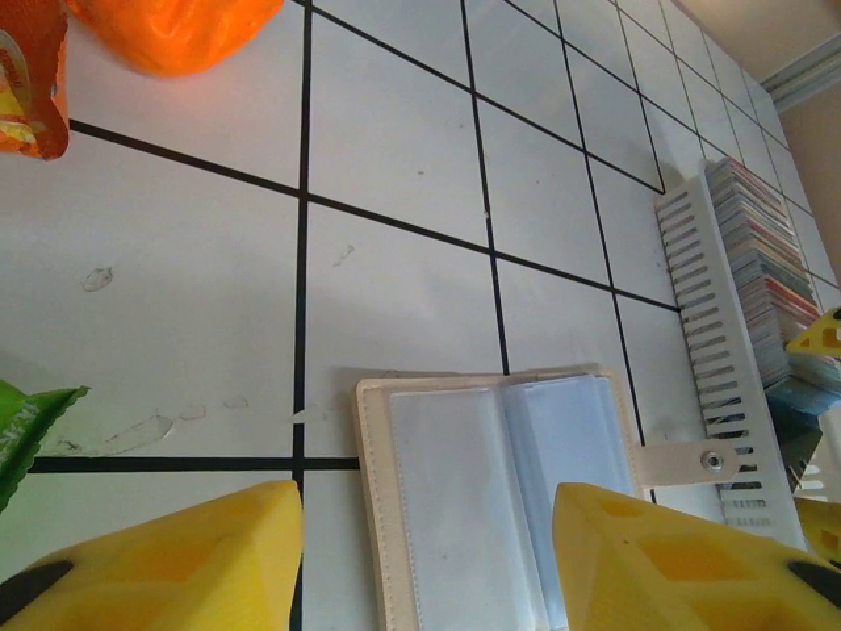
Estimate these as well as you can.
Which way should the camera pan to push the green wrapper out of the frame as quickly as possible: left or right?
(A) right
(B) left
(A)

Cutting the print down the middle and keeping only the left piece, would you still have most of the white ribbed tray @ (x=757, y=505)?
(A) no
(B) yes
(A)

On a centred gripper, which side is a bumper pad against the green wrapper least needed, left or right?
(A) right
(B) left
(A)

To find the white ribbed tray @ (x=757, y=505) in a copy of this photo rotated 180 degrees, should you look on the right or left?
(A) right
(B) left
(B)

